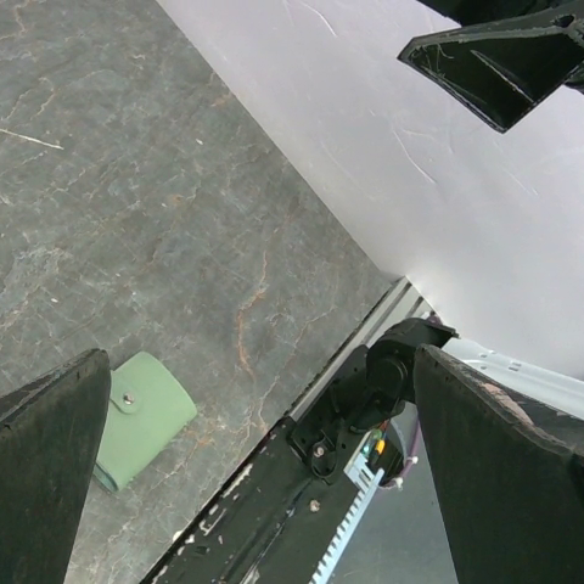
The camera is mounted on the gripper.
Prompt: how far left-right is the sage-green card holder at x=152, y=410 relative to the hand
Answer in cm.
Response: 9.4 cm to the left

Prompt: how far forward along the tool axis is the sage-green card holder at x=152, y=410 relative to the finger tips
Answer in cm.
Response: 12.9 cm

